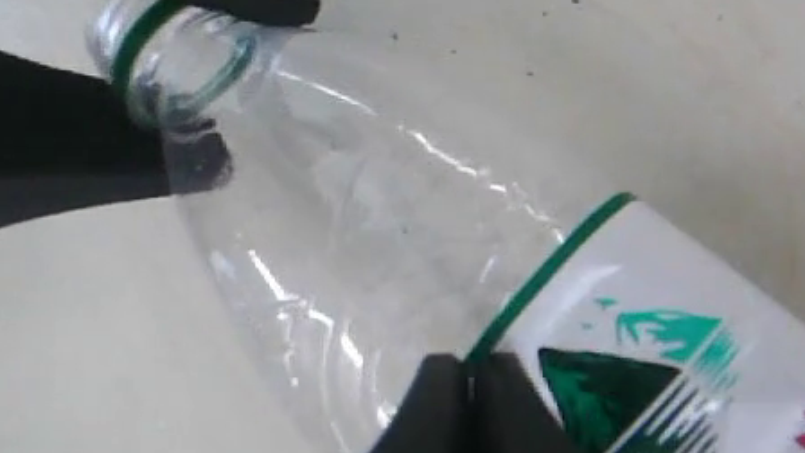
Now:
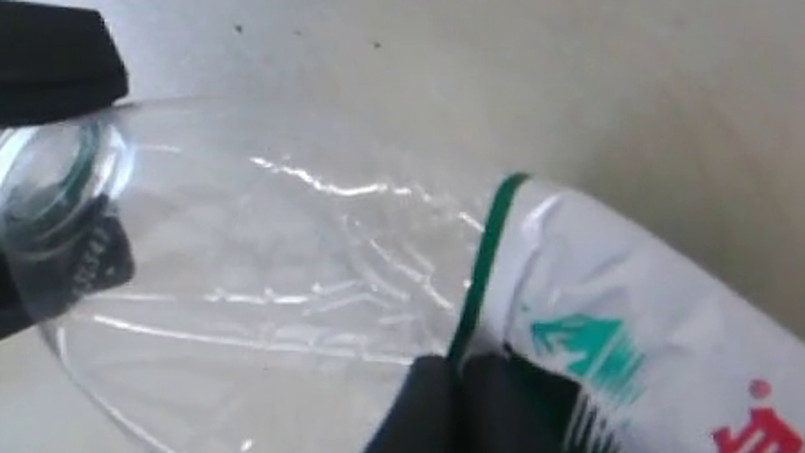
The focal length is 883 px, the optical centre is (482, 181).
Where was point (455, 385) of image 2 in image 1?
on the gripper
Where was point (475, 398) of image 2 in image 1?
on the gripper
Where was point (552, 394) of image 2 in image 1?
moved
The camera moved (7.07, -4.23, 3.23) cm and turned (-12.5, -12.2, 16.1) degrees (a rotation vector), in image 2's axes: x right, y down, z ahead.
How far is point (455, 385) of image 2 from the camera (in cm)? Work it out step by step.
In image 1: it moves with the camera, so can't triangulate
Depth by eye ≈ 10.6 cm
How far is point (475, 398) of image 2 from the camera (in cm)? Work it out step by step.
In image 1: it moves with the camera, so can't triangulate
Depth by eye ≈ 10.3 cm
